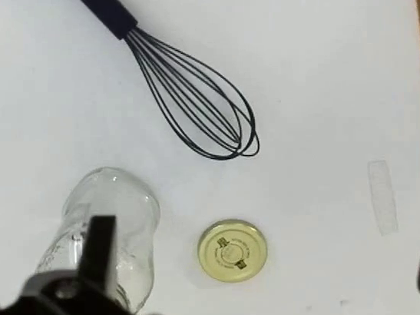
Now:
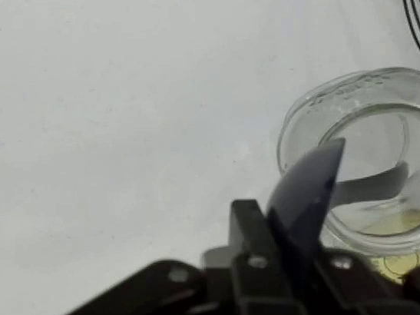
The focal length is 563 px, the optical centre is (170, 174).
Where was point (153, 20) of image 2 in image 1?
[9, 150]
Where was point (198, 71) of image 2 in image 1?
[56, 175]
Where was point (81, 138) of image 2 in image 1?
out of view
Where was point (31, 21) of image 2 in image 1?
out of view
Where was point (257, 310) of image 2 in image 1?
on the gripper
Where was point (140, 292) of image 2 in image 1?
on the gripper
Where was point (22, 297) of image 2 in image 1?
out of view
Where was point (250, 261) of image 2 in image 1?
on the gripper
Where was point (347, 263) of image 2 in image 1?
on the gripper
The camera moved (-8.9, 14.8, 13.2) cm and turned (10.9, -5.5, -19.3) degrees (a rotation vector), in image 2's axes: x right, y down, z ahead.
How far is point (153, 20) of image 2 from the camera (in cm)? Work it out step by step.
In image 1: (9, 150)
Lens distortion: small
Corrected for the turn = (9, 150) rotated by (-10.9, 5.5, 19.3) degrees = (64, 213)
Shift in y = 213 - 20 = 193 px
Pixels from centre = 213 - 174 = 39 px
Depth = (focal length · move down - pixels from centre · move ahead) / shift = (563 · 14.8 - 39 · 13.2) / 193 = (8332.4 - 514.8) / 193 = 7817.6 / 193 = 40.5 cm
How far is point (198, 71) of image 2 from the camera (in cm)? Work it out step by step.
In image 1: (56, 175)
Lens distortion: small
Corrected for the turn = (56, 175) rotated by (-10.9, 5.5, 19.3) degrees = (98, 252)
Shift in y = 252 - 71 = 181 px
Pixels from centre = 252 - 174 = 78 px
Depth = (focal length · move down - pixels from centre · move ahead) / shift = (563 · 14.8 - 78 · 13.2) / 181 = (8332.4 - 1029.6) / 181 = 7302.8 / 181 = 40.3 cm
